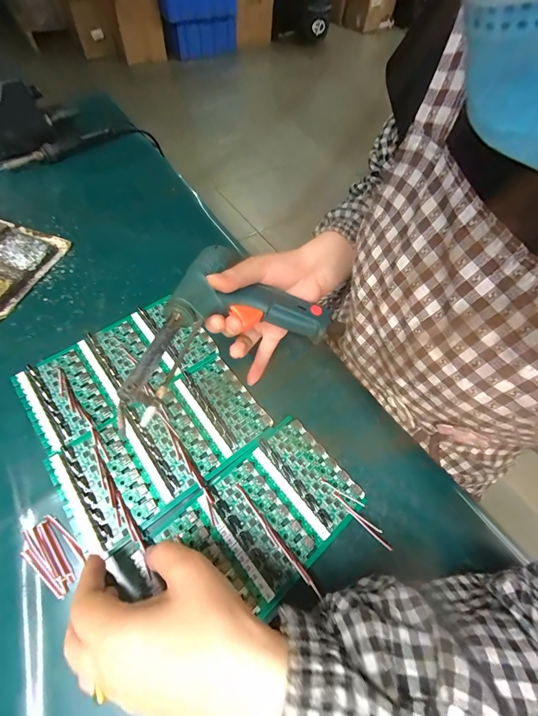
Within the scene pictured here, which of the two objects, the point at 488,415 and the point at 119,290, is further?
the point at 119,290

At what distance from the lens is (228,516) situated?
0.870ft

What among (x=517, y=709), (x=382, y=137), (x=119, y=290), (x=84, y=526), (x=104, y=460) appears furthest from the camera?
(x=119, y=290)

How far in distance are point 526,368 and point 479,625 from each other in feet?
0.518

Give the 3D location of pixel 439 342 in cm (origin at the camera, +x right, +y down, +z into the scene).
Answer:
(12.1, -1.1, 21.5)

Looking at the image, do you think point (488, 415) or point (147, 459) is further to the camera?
point (147, 459)

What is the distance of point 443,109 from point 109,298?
36.6 cm

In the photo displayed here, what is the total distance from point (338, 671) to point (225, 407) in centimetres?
21.0

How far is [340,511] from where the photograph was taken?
0.898 feet

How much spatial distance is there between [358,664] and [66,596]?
220 millimetres

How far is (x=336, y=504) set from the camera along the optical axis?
277 mm

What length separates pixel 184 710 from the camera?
0.527 ft

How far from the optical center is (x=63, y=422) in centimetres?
29.4

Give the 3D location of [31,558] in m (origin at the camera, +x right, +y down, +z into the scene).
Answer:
(-0.192, 0.162, 0.245)

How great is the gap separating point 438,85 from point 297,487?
12.38 inches

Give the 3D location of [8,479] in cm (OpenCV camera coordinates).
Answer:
(-23.4, 10.9, 27.3)

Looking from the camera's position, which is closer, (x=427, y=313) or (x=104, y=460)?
(x=427, y=313)

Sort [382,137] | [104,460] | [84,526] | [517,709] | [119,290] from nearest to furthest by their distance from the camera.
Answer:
1. [517,709]
2. [84,526]
3. [104,460]
4. [382,137]
5. [119,290]

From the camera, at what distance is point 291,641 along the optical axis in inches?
6.28

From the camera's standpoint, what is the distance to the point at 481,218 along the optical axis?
18.1 centimetres

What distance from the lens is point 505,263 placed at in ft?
0.581

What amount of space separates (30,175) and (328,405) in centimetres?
56.0

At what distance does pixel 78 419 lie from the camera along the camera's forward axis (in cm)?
29.8
